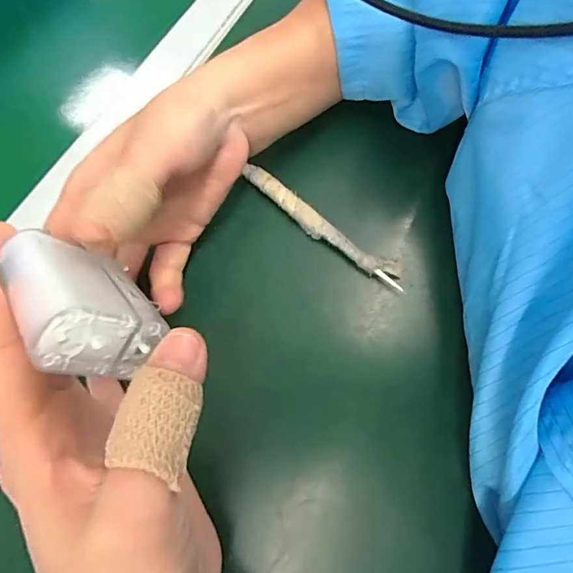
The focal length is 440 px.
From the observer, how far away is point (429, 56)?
22.0 cm

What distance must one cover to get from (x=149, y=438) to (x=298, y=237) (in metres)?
0.17

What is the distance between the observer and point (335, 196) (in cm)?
29.5

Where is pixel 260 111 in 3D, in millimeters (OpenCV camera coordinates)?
(-13, -98, 238)

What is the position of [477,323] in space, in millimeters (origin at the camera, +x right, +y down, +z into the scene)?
(94, 16, 211)

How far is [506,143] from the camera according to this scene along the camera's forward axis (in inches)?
7.56

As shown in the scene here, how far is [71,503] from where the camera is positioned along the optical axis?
0.492 feet

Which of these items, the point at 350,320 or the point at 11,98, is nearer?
the point at 350,320

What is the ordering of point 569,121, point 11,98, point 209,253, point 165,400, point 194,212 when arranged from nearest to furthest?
point 165,400 → point 569,121 → point 194,212 → point 209,253 → point 11,98

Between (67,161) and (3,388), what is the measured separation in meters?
0.20

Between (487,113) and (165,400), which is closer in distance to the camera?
(165,400)

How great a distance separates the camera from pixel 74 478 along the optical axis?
0.507ft

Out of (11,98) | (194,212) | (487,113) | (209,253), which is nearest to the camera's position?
(487,113)

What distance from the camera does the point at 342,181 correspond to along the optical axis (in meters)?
0.29

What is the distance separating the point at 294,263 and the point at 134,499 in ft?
0.53

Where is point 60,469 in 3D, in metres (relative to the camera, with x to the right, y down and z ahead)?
(-0.069, 0.055, 0.154)

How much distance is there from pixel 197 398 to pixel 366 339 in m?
0.14

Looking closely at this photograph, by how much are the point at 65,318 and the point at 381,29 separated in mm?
225

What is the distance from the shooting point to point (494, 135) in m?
0.20

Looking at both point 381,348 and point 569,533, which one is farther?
point 381,348

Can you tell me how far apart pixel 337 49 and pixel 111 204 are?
0.17 metres

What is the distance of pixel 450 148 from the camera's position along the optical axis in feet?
0.92

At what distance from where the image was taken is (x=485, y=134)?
20.3cm
